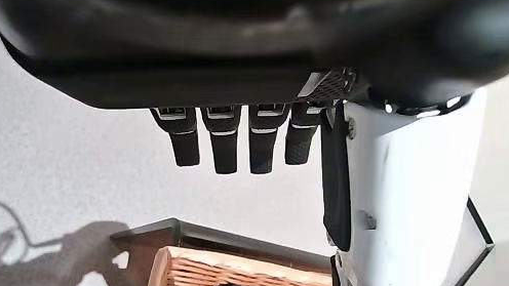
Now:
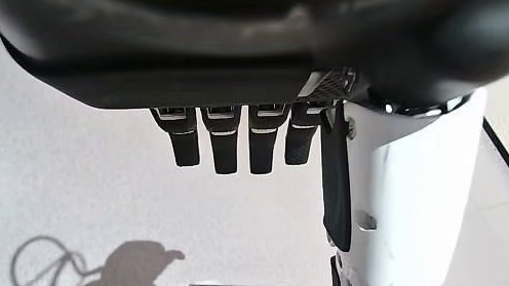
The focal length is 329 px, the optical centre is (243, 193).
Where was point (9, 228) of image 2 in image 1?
out of view
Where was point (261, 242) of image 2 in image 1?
[181, 189]
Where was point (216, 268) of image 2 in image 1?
[136, 217]
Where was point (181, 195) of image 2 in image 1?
[90, 147]
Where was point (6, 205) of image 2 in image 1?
out of view
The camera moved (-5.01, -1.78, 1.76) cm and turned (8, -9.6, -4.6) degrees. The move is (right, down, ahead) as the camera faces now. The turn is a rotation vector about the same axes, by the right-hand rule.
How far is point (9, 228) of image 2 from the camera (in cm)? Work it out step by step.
Same point in image 1: out of view, so can't triangulate
Depth by eye ≈ 48.2 cm
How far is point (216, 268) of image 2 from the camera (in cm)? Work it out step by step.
Same point in image 1: (136, 217)
Lens distortion: small
Corrected for the turn = (136, 217) rotated by (-8, 9.6, 4.6) degrees = (190, 256)
Disparity in x = 190 - 216 = -26 px
Pixels from centre = 190 - 243 = -53 px
Depth = (focal length * move right - pixels from centre * move ahead) / disparity = (329 * (-5.01) - (-53) * 1.76) / (-26) = (-1648.29 - (-93.28)) / (-26) = -1555.01 / (-26) = 59.8 cm
